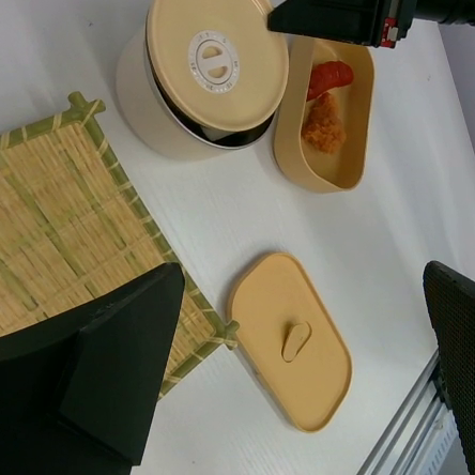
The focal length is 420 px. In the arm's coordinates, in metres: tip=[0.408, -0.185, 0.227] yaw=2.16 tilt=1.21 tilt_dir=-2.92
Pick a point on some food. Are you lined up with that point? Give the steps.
Food: pixel (323, 132)
Where the gripper would land, going straight down: (104, 285)
Offset right in the picture ~ 0.194 m
Offset up in the picture ~ 0.163 m
Picture right, in the arm's axes = (cos(yaw), sin(yaw)) = (cos(2.16), sin(2.16)) = (-0.556, 0.831)
Picture up, in the arm's axes = (-sin(yaw), cos(yaw)) = (-0.831, -0.556)
Move = offset right * picture right + offset up * picture up = 0.194 * (-0.556, 0.831) + 0.163 * (-0.831, -0.556) = (-0.243, 0.071) m
Target = tip + move = (0.408, -0.185) + (-0.243, 0.071) = (0.165, -0.114) m
Length of the move = sqrt((-0.243)**2 + 0.071**2) = 0.253 m
Lined up (within 0.02 m)? 0.253 >= 0.02, so no
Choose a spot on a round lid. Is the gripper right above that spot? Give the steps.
Round lid: pixel (218, 62)
Where the gripper would land, going straight down: (104, 285)
Offset right in the picture ~ 0.040 m
Offset up in the picture ~ 0.159 m
Picture right, in the arm's axes = (cos(yaw), sin(yaw)) = (cos(2.16), sin(2.16)) = (-0.556, 0.831)
Picture up, in the arm's axes = (-sin(yaw), cos(yaw)) = (-0.831, -0.556)
Move = offset right * picture right + offset up * picture up = 0.040 * (-0.556, 0.831) + 0.159 * (-0.831, -0.556) = (-0.154, -0.055) m
Target = tip + move = (0.408, -0.185) + (-0.154, -0.055) = (0.254, -0.240) m
Length of the move = sqrt((-0.154)**2 + (-0.055)**2) = 0.164 m
Lined up (within 0.02 m)? 0.164 >= 0.02, so no
